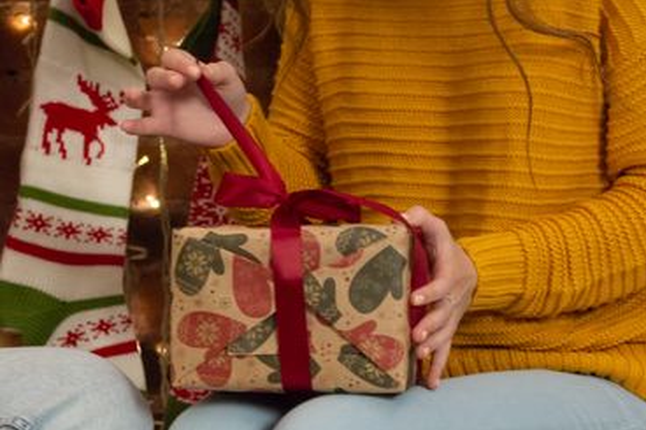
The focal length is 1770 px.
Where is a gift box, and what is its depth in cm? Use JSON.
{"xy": [294, 290], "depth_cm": 158.3}
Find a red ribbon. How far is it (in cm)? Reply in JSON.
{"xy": [290, 241], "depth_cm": 158.3}
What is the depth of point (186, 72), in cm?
171.6
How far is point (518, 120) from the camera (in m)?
1.846
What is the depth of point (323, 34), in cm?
196.2
